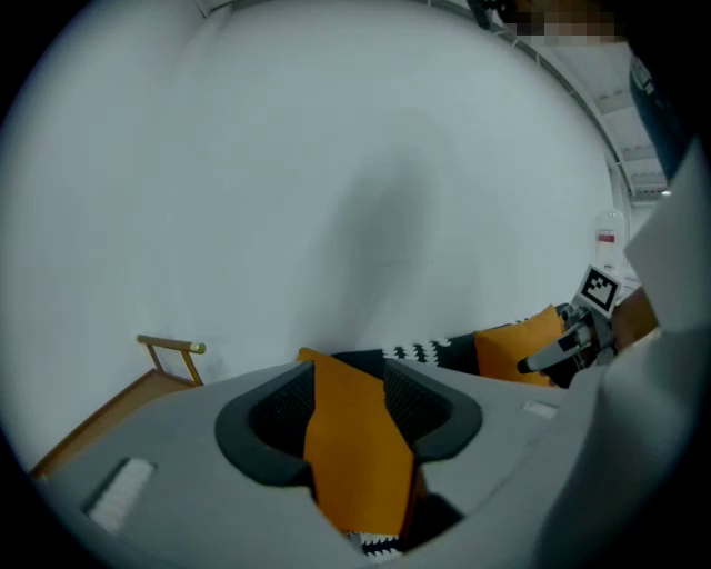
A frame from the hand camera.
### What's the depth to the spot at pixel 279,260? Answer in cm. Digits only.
46.5

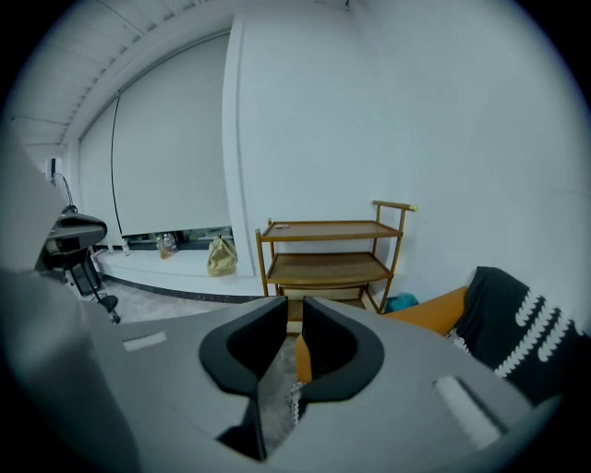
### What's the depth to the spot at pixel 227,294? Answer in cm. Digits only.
101.6

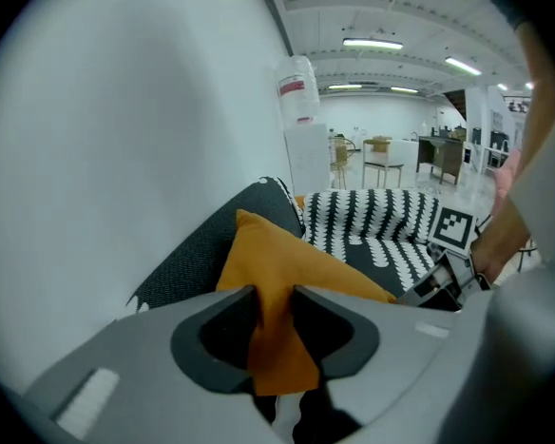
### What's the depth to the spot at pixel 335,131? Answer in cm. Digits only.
580.4

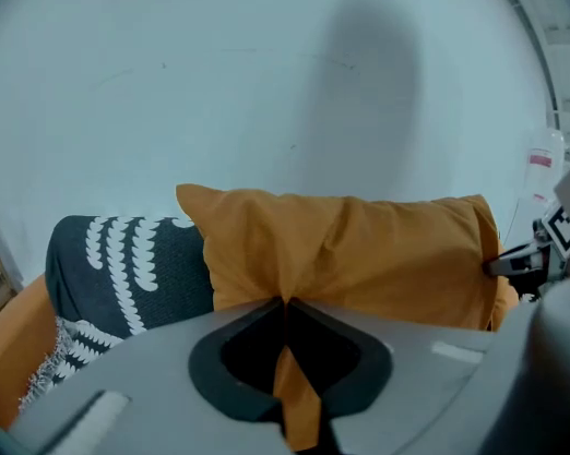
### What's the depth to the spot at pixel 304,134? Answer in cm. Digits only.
25.4

